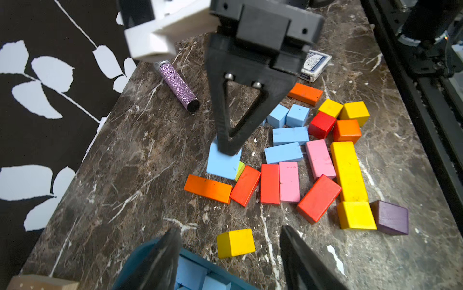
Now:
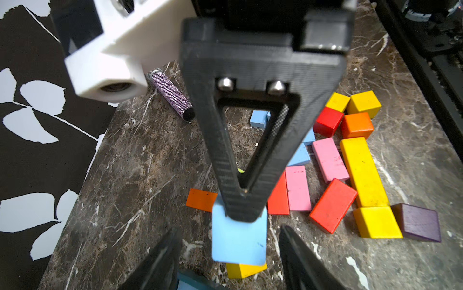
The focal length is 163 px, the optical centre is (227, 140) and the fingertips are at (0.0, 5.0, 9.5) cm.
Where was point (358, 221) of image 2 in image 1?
[340, 214]
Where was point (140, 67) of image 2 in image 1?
[173, 46]
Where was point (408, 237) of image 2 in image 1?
[382, 231]
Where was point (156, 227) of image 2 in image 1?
[153, 208]
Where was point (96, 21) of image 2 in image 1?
[149, 9]
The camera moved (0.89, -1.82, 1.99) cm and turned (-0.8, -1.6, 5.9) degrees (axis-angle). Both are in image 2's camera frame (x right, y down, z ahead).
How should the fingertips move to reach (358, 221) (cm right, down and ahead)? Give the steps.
In image 1: (340, 214)
Lens distortion: small
With the camera's turn undone = (340, 214) rotated by (0.8, 1.6, -5.9) degrees = (353, 200)
Shift in y = 200 - 221 = -21 px
Pixels from centre = 200 - 140 = 60 px
Depth = (focal length · move down - pixels from centre · move ahead) / shift = (163 · (-1.82) - 60 · 1.99) / (-21) = (-296.66 - 119.4) / (-21) = -416.06 / (-21) = 19.8 cm
Right of the camera ≈ 16.0 cm
Down from the camera ≈ 9.2 cm
From the fingertips = (right, down, depth) - fingertips = (16.0, 9.2, 19.8) - (0.0, 5.0, 9.5) = (16.0, 4.2, 10.3) cm
Is that point where the fingertips would close? no
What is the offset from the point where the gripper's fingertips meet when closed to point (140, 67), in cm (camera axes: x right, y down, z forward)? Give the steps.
In image 1: (173, 46)
Lens distortion: small
With the camera's turn undone = (173, 46) rotated by (0.8, 1.6, -5.9) degrees = (168, 50)
Shift in x = 168 - 140 = 28 px
Pixels from centre = 168 - 227 = -59 px
Depth = (focal length · move right - pixels from centre · move ahead) / shift = (163 · 0.89 - (-59) · 1.99) / 28 = (145.07 - (-117.41)) / 28 = 262.48 / 28 = 9.4 cm
Right of the camera ≈ -5.0 cm
Down from the camera ≈ -3.9 cm
From the fingertips = (right, down, depth) - fingertips = (-5.0, -3.9, 9.4) - (0.0, 5.0, 9.5) = (-5.0, -8.9, -0.1) cm
Is that point where the fingertips would close? no
